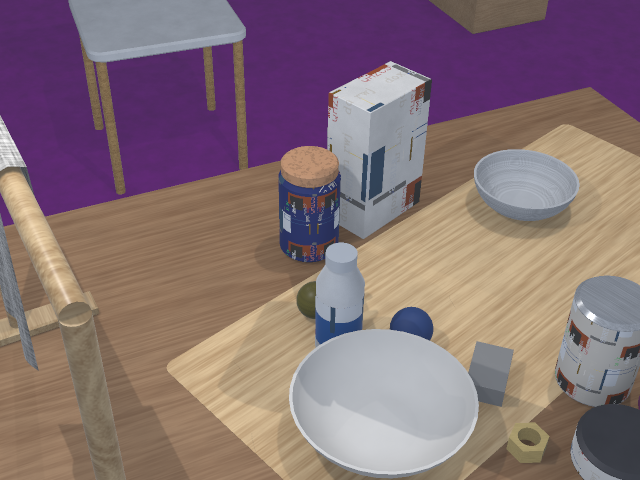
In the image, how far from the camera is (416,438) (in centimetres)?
81.3

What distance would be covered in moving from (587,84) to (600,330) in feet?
8.46

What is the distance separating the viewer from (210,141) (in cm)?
285.3

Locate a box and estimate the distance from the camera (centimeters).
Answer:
(379, 144), 97.8 centimeters

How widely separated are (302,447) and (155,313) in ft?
0.78

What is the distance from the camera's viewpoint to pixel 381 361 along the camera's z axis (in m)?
0.87

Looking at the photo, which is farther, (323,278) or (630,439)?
(323,278)

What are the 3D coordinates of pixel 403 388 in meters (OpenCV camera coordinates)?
(0.081, 0.144, 0.857)

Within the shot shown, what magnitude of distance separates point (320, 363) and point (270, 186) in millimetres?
344

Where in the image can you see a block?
[490,372]

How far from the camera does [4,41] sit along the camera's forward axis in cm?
338.1

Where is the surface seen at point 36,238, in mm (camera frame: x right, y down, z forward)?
(-153, -1, 479)

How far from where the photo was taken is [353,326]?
0.87m

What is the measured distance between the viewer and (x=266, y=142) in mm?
2853

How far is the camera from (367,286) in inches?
38.63

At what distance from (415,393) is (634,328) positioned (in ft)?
0.69

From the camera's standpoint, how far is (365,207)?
1017 millimetres

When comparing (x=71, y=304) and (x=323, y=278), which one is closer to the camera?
(x=71, y=304)

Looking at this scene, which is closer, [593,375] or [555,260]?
[593,375]
